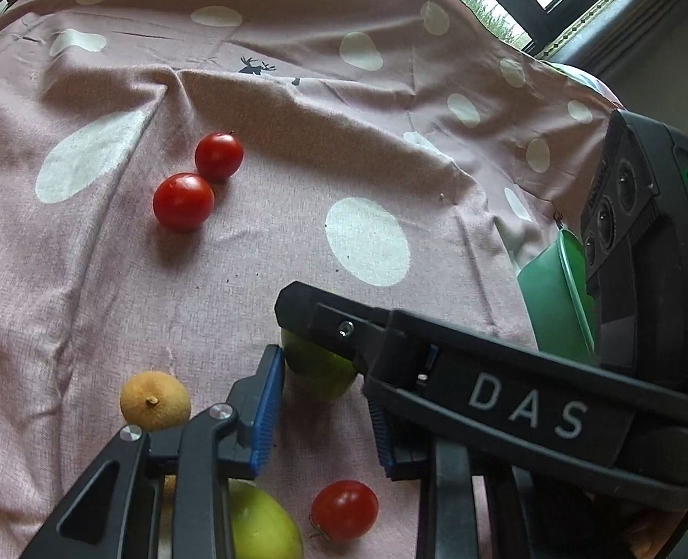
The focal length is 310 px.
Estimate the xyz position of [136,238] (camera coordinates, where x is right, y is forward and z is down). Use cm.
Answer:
(-9.4, 11.6, -1.9)

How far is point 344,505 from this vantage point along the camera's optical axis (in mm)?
94

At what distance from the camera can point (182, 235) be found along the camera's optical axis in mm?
134

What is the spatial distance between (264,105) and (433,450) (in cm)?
20.5

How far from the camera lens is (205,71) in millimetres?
152

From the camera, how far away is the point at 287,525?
75 millimetres

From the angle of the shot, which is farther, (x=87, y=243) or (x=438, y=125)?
(x=438, y=125)

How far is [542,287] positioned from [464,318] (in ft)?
0.251

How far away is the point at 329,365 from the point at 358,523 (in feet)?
0.219

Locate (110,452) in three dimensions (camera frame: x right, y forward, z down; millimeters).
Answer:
(-56, 49, 43)

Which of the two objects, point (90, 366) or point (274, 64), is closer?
point (90, 366)

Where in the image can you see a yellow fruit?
(155, 401)

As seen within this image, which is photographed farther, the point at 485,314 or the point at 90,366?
the point at 485,314

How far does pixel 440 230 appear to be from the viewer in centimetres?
23.9

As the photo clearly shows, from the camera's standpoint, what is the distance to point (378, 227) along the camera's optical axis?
21.0cm

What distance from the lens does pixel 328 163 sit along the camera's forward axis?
0.674ft

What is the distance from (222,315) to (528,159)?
576 mm

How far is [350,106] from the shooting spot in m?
0.257

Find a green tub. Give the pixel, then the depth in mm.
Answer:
(558, 296), 187 mm
